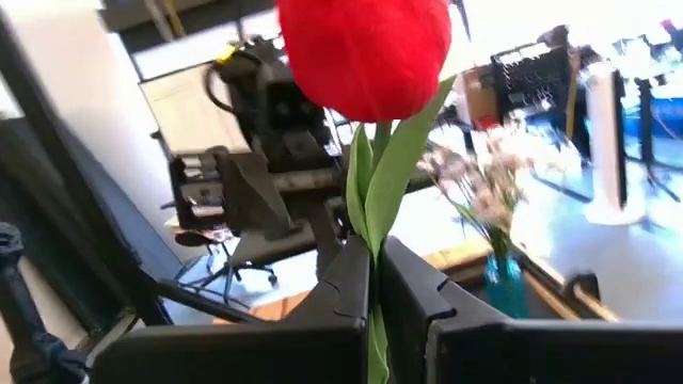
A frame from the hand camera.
Input: Which is farther away in this picture, the surface at (108, 74) or the surface at (393, 286)? Format: JSON
Output: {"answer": "surface at (108, 74)"}
Input: Along the viewing direction, how far away is the surface at (285, 150) in centimetres? Format: JSON
Output: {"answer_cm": 26}
Input: 700 centimetres — is the surface at (104, 120) closer than that to the camera? Format: JSON
Output: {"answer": true}
Input: Between the red bud at (368, 48) and the surface at (159, 254), which is at greater depth? Format: JSON
Output: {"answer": "surface at (159, 254)"}
Input: The surface at (662, 40) and the surface at (383, 179): which of them is farther from the lens? Format: JSON
Output: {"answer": "surface at (662, 40)"}
